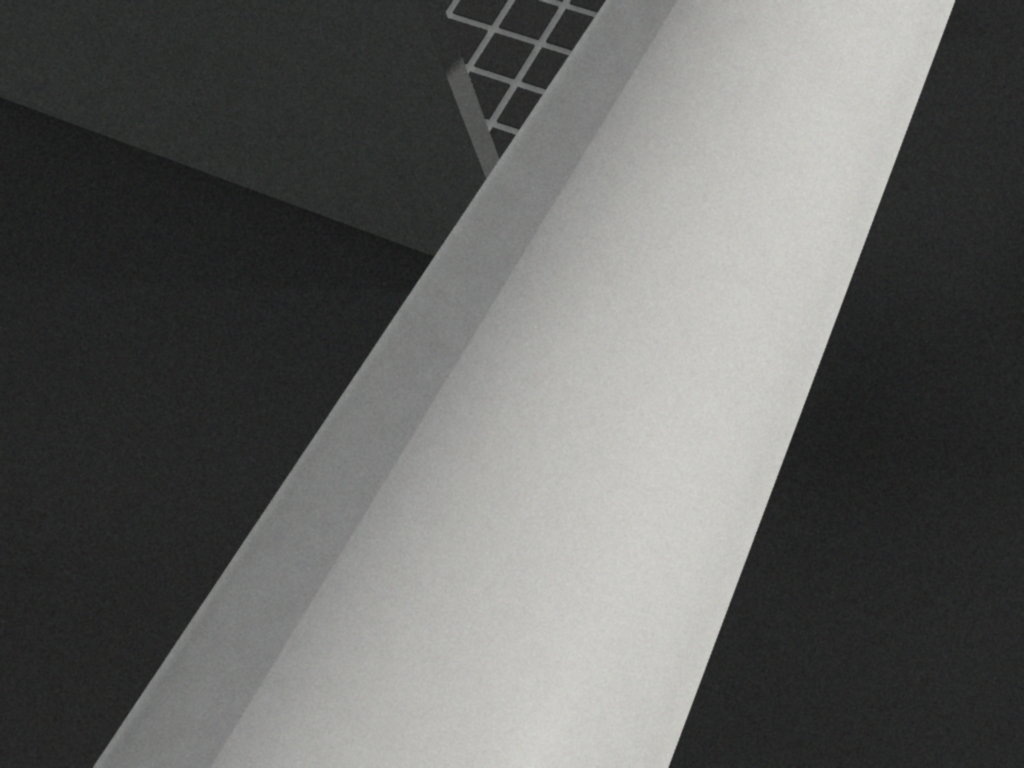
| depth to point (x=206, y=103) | 20.4 inches. |
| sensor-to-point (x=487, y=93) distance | 22.3 inches. |
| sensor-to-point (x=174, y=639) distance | 19.5 inches. |
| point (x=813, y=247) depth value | 8.9 inches. |
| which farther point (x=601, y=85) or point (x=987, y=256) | Point (x=987, y=256). |
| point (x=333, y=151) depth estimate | 19.9 inches. |
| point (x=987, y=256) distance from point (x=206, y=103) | 10.0 inches. |
